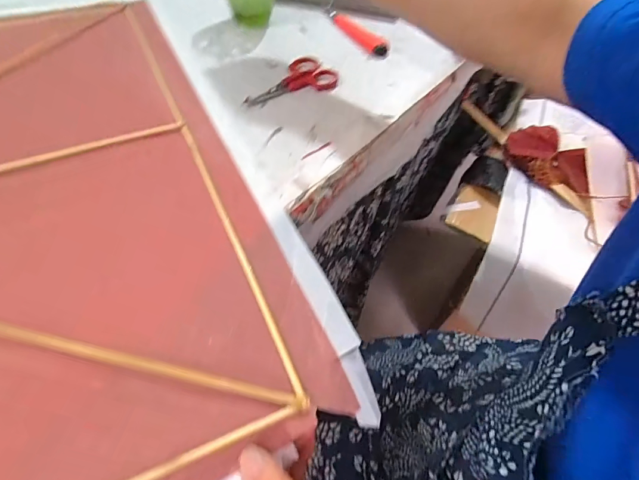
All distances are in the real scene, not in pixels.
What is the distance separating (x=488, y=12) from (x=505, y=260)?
0.379 m

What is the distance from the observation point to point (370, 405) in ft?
0.840

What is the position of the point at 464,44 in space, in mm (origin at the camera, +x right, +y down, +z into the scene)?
(132, -178, 341)

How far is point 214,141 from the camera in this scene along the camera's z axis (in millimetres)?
384

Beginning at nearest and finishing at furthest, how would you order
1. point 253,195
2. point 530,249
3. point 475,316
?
1. point 253,195
2. point 530,249
3. point 475,316

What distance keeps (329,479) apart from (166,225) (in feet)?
1.214

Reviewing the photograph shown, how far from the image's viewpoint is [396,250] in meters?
1.323

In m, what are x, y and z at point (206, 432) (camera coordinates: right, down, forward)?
(-0.070, 0.120, 0.233)

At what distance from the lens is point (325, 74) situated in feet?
1.512

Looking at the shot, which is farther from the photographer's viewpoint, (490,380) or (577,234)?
(577,234)

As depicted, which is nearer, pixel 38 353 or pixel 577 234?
pixel 38 353

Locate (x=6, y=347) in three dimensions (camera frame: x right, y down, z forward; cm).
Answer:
(-20.6, 7.1, 24.7)

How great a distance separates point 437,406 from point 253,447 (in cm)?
25.4

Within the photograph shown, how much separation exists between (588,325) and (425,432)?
0.215 metres

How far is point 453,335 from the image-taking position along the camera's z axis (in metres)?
0.525

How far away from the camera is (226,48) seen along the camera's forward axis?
49.1 centimetres

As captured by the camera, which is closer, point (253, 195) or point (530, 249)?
point (253, 195)

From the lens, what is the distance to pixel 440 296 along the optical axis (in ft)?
4.436

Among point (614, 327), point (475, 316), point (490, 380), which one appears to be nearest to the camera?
point (614, 327)

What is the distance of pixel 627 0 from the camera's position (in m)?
0.256

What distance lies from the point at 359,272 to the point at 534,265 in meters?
0.294

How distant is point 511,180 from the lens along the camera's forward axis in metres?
0.682

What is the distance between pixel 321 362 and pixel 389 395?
0.256 metres
